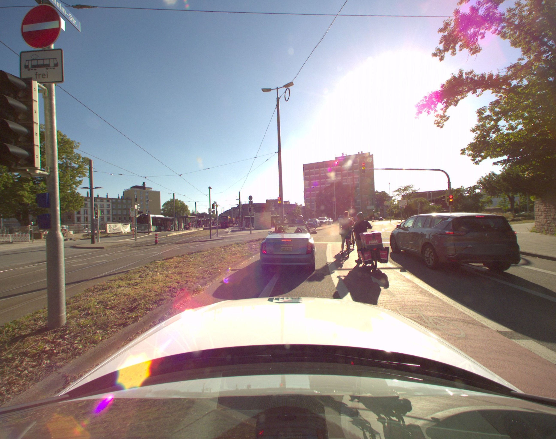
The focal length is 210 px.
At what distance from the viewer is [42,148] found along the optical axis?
102 inches

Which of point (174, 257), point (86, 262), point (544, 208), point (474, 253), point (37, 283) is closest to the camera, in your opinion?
point (474, 253)

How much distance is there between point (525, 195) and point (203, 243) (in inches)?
900

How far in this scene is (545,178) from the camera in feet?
42.5

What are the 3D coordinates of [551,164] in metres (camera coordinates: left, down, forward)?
(-14.61, -2.89, 11.28)

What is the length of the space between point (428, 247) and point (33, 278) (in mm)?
12162

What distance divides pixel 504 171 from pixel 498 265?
531 inches

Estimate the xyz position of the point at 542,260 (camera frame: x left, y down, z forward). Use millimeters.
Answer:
(-8727, 1414, 6972)

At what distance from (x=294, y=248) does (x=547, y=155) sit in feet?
53.8

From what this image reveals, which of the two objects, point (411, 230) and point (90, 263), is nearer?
point (411, 230)

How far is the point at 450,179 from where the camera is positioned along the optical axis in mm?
16638

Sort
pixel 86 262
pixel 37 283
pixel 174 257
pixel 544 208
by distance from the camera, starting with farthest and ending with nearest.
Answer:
pixel 544 208 → pixel 86 262 → pixel 174 257 → pixel 37 283

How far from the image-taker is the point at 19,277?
6.62 metres

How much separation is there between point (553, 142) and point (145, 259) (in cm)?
2258

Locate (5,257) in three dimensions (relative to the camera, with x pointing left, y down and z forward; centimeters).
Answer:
(1616, 229, 1214)

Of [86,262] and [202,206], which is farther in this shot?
[202,206]

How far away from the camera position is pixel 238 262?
7.12 m

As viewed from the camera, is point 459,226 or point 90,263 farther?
point 90,263

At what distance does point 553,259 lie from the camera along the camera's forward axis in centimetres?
714

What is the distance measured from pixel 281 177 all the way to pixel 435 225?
472 inches

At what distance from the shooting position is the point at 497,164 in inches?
541

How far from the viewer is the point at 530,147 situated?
12116 millimetres

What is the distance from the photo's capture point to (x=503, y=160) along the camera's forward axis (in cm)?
1355
